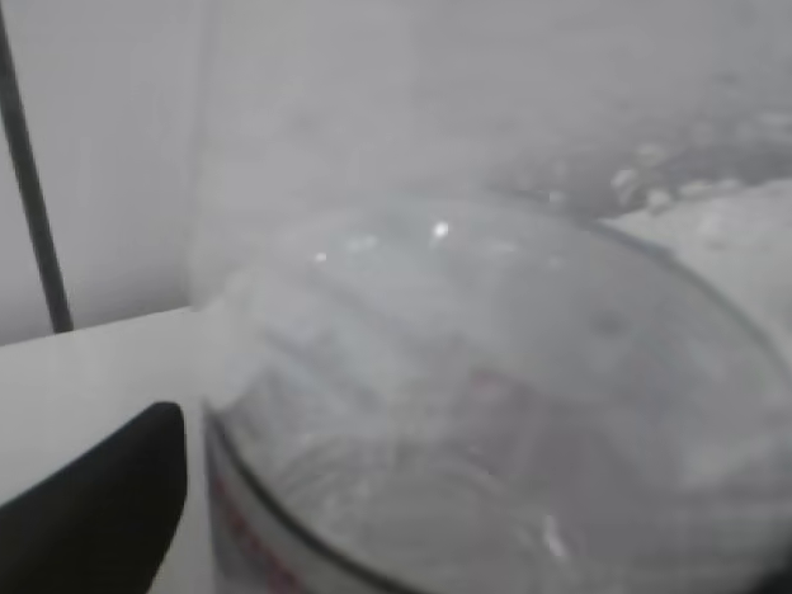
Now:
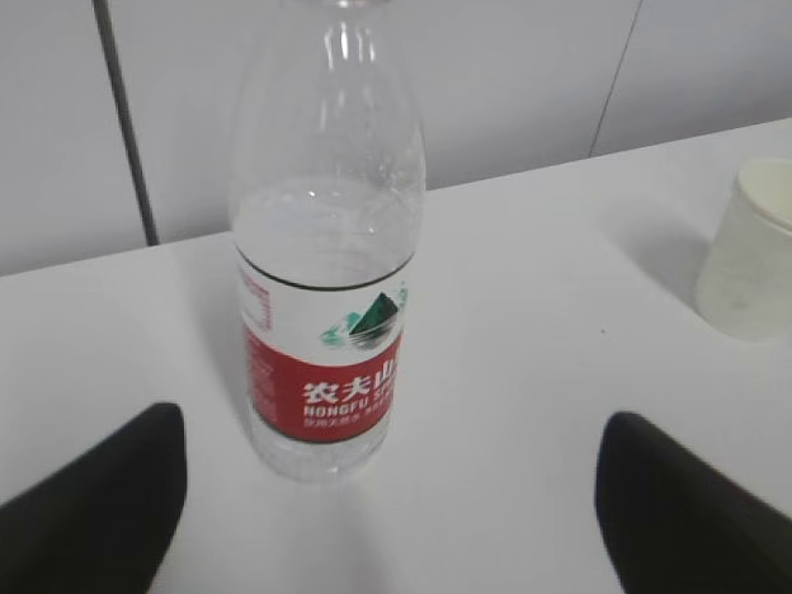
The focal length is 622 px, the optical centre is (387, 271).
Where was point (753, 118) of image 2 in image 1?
out of view
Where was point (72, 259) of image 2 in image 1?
out of view
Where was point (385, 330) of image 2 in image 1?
out of view
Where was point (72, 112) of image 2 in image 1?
out of view
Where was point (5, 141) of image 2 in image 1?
out of view
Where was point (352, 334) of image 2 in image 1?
out of view
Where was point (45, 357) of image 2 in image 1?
out of view
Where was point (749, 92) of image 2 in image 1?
out of view
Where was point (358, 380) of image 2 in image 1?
out of view
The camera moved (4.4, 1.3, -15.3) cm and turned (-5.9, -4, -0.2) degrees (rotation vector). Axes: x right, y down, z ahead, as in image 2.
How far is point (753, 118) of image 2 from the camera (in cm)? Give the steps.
In image 1: out of view, so can't triangulate
Estimated depth ≈ 68.0 cm
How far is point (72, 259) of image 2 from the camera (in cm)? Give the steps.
In image 1: out of view, so can't triangulate
Estimated depth ≈ 40.9 cm
